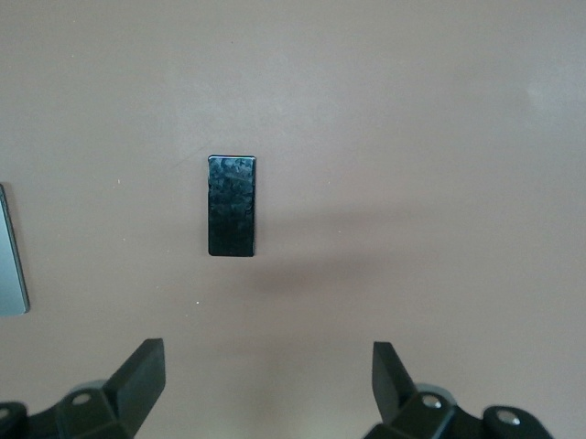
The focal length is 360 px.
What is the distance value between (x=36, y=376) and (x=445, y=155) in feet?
2.506

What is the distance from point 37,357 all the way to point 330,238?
0.526 meters

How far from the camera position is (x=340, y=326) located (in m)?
0.596

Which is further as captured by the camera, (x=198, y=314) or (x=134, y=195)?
(x=198, y=314)

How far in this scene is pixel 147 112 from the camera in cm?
52.6

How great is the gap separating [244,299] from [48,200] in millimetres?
340

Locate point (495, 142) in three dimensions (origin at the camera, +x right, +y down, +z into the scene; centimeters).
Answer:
(31.6, -12.4, 55.4)

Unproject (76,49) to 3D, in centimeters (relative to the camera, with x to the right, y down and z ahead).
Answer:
(-31.6, -24.7, 50.7)

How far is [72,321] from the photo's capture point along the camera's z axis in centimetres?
57.6

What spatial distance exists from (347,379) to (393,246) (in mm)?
246

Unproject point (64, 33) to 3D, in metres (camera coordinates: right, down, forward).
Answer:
(-0.330, -0.269, 0.502)

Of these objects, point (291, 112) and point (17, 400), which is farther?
point (17, 400)

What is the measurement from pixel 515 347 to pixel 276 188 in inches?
19.77

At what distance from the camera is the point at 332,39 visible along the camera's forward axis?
20.42 inches

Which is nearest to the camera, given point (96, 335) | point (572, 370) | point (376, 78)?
point (376, 78)

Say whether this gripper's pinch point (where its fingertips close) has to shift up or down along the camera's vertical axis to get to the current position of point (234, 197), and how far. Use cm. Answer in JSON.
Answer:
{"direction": "up", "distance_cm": 9.6}

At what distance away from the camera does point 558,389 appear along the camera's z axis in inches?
24.94

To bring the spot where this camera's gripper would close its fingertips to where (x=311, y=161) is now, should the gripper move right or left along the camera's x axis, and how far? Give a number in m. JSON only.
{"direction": "right", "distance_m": 0.036}

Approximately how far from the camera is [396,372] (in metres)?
0.121

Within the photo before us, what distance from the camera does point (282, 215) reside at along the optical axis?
56.1 cm

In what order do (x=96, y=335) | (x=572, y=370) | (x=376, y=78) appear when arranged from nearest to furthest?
(x=376, y=78), (x=96, y=335), (x=572, y=370)

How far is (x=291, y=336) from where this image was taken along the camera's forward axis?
0.596 metres

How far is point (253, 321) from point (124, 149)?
13.34 inches

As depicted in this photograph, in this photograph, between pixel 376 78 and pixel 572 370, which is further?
pixel 572 370

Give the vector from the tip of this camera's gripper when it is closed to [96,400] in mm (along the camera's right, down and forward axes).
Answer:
(-50, -5, -57)

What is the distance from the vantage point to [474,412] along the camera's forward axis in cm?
63.4

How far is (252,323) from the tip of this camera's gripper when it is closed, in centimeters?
44.4
